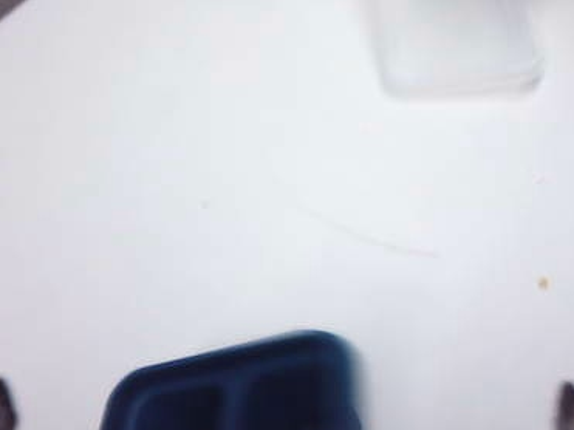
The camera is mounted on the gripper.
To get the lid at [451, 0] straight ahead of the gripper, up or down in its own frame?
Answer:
down
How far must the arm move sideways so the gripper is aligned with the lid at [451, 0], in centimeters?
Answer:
5.7 cm right
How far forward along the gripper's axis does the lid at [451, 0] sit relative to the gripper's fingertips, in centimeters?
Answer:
26.5 cm
